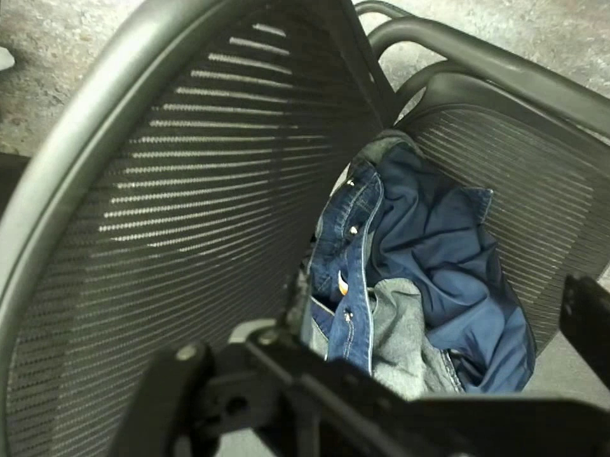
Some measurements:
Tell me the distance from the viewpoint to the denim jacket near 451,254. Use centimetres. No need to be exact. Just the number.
59
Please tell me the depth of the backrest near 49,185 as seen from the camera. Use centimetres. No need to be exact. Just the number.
23
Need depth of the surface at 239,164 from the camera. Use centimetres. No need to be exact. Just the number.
33
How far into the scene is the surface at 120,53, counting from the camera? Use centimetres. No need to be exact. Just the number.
21
